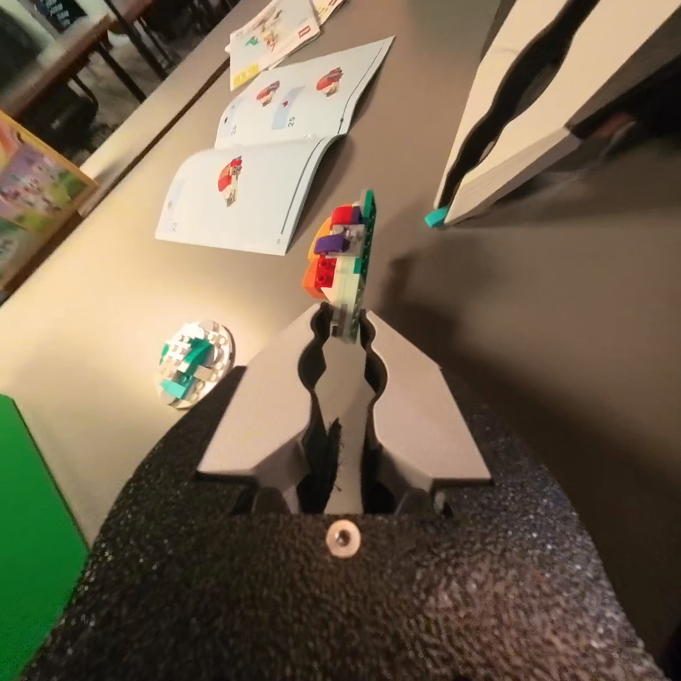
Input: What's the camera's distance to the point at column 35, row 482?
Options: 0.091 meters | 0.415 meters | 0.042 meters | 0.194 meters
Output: 0.194 meters
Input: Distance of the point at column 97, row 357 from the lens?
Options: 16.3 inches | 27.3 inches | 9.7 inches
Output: 9.7 inches
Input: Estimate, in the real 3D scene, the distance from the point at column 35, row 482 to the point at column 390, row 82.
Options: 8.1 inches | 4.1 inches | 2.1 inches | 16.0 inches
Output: 16.0 inches
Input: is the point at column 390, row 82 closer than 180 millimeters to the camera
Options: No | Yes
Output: No
